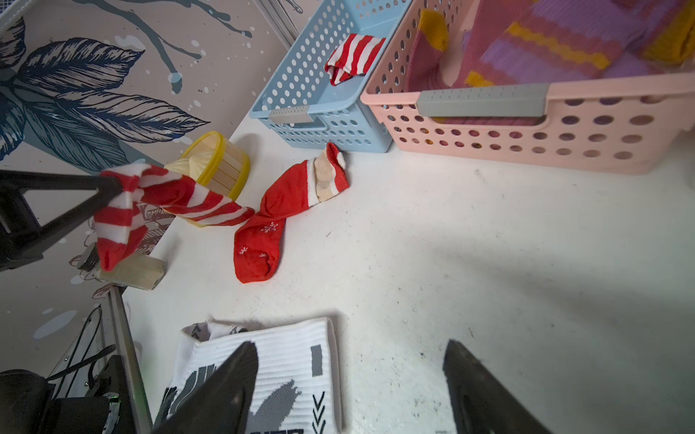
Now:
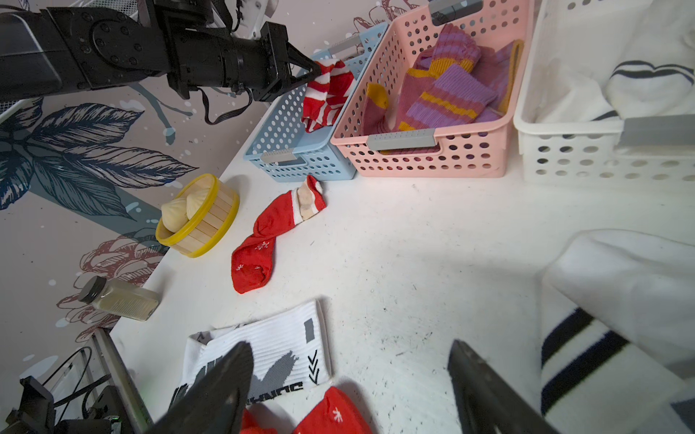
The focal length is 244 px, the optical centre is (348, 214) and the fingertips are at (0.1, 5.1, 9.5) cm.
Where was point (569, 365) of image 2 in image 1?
out of view
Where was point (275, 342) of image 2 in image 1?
[275, 363]
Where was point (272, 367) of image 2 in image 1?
[268, 399]
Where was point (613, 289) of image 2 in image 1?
out of view
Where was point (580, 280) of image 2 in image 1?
out of view
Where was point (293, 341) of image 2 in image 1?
[296, 367]
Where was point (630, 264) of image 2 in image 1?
out of view
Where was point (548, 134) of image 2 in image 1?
out of view
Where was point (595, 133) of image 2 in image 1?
out of view
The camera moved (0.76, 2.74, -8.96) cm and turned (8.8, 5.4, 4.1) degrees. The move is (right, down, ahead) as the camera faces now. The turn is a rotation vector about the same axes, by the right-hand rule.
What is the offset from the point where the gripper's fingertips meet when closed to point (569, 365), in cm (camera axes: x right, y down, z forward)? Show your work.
In image 1: out of view, so can't triangulate
Depth ≈ 16.2 cm
Right of the camera ≈ 14.8 cm
Down from the camera ≈ 9.4 cm
Offset = (right, down, depth) - fingertips = (14.8, 9.4, 16.2) - (0.1, 5.1, 9.5) = (14.7, 4.3, 6.7) cm
Would closing now pinch that exact spot? no
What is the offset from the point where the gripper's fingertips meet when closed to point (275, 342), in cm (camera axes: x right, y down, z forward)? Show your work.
In image 1: (275, 363)
Lens distortion: small
Without the rotation = (275, 363) rotated by (-8.8, -5.4, -4.1) degrees = (253, 434)
Parallax in y = 434 - 342 = 92 px
Pixels from centre = 434 - 214 = 220 px
Depth = (focal length × move down - pixels from centre × move ahead) / parallax = (244 × 2.74 - 220 × (-8.96)) / 92 = (668.56 - (-1971.2)) / 92 = 2639.76 / 92 = 28.7 cm
Right of the camera ≈ -8.6 cm
Down from the camera ≈ 14.1 cm
Offset = (right, down, depth) - fingertips = (-8.6, 14.1, 28.7) - (0.1, 5.1, 9.5) = (-8.7, 9.0, 19.2) cm
Would closing now pinch that exact spot? no
